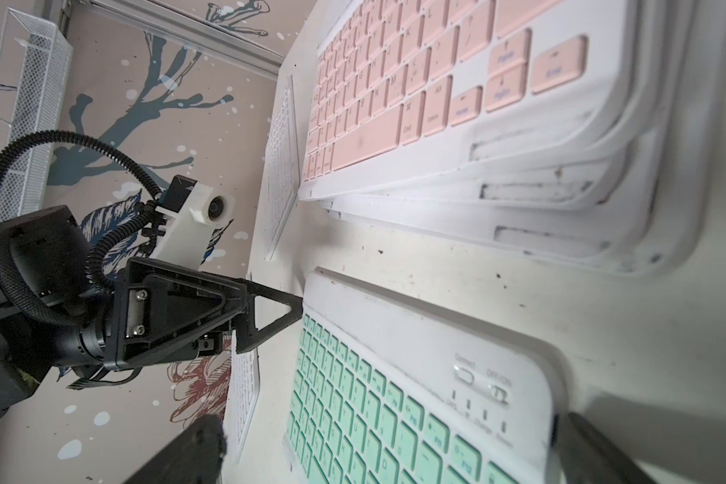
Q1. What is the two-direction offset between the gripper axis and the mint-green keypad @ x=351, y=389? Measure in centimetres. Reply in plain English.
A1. To center the mint-green keypad @ x=351, y=389 on the tool axis, the gripper moves 2.4 cm left and 8.4 cm down.

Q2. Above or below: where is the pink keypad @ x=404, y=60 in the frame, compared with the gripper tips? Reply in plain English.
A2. The pink keypad @ x=404, y=60 appears above the gripper tips in the frame.

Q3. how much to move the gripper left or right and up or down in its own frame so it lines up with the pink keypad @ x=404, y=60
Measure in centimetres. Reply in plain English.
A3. In the gripper's own frame, pointing the fingers straight at the pink keypad @ x=404, y=60 calls for a shift of 0.6 cm right and 8.6 cm up.

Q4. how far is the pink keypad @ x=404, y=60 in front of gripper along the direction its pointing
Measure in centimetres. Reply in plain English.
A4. The forward distance from the fingertips along the gripper's pointing direction to the pink keypad @ x=404, y=60 is 10.8 cm.

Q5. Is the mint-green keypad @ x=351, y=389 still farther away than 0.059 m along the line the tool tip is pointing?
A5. yes

